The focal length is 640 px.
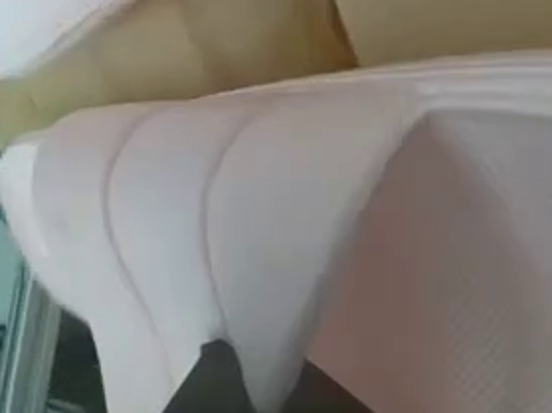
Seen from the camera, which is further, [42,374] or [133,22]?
[42,374]

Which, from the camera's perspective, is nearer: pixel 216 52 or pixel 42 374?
pixel 216 52

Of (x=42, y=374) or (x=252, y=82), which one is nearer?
(x=252, y=82)

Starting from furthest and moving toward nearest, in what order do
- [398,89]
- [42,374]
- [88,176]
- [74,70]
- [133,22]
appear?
[42,374]
[74,70]
[133,22]
[88,176]
[398,89]

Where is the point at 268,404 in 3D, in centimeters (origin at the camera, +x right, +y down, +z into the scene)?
(-0.1, 2.7, 8.5)

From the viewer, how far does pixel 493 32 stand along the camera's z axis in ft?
0.414

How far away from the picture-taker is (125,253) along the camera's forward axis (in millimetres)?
137

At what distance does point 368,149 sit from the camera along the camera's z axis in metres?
0.103

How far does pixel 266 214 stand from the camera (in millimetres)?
106

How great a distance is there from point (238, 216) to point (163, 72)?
0.285 feet

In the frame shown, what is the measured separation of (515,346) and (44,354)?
261 millimetres

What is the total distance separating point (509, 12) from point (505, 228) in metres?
0.038

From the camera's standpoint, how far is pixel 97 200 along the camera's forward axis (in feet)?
0.482

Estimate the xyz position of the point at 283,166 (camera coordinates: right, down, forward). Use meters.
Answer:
(0.001, -0.006, 0.110)

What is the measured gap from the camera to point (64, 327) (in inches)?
12.77

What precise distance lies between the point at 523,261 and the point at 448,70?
0.121ft

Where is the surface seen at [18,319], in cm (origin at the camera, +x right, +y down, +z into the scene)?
(-13.3, 5.8, 31.6)

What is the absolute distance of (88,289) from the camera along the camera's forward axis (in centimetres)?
15.2

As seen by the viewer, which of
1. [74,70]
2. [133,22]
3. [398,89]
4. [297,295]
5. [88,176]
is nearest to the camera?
[297,295]

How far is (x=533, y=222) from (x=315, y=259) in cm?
4.4

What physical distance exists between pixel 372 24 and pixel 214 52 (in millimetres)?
47

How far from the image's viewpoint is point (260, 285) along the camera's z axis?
10.1 centimetres

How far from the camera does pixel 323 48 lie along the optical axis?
0.146 metres
